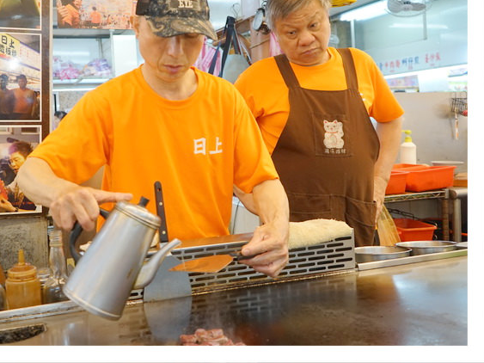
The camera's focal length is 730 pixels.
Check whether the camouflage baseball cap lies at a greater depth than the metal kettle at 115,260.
yes
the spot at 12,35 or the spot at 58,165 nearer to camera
the spot at 58,165
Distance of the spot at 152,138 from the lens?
approximately 2.14 metres
